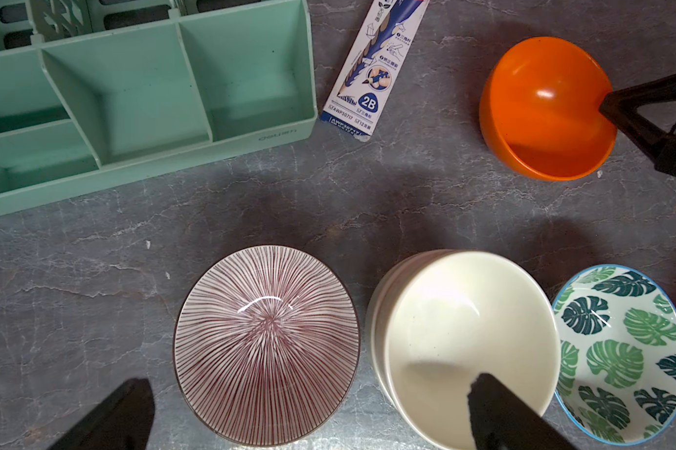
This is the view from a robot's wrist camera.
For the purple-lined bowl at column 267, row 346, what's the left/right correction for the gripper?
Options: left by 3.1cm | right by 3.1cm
left by 3.1cm
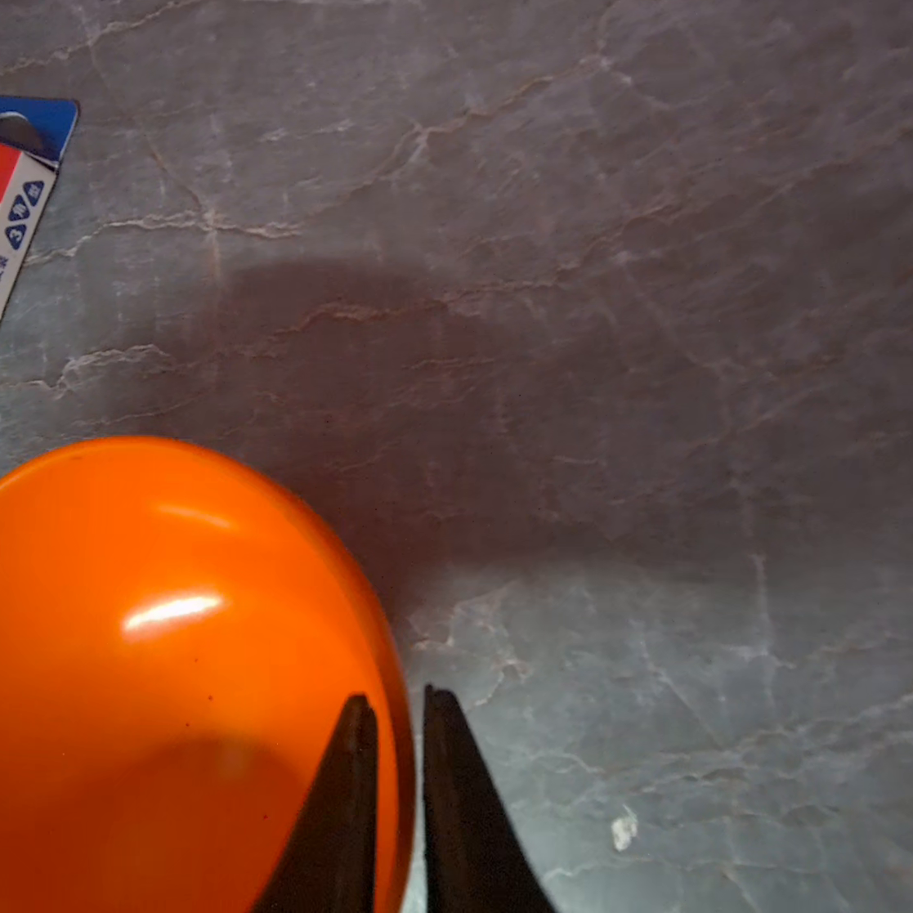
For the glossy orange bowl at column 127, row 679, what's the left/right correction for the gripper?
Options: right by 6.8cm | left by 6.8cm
left by 6.8cm
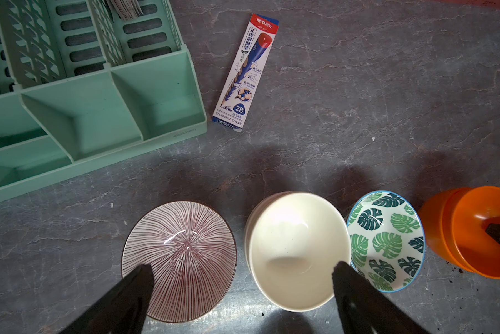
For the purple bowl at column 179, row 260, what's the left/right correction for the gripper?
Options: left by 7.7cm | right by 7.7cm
left by 7.7cm
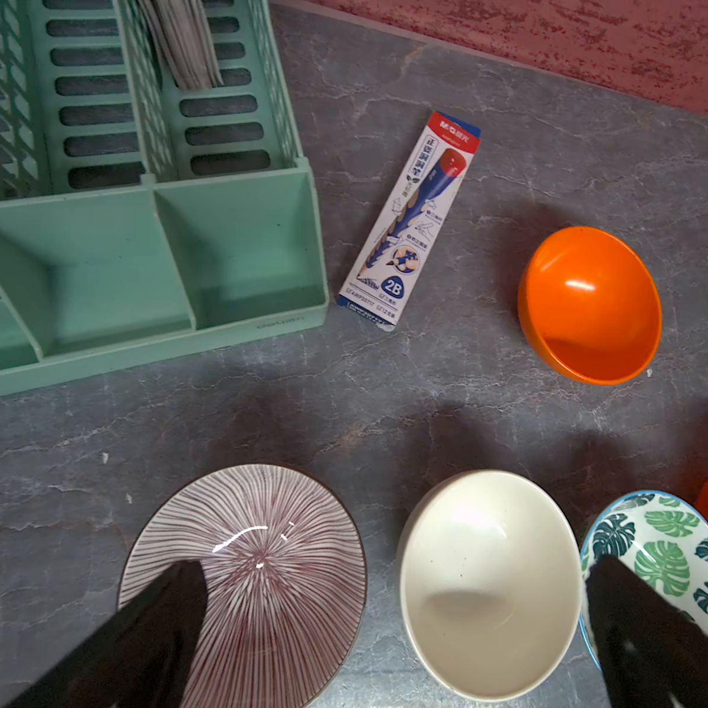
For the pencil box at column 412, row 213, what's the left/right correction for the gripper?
Right by 1.4cm
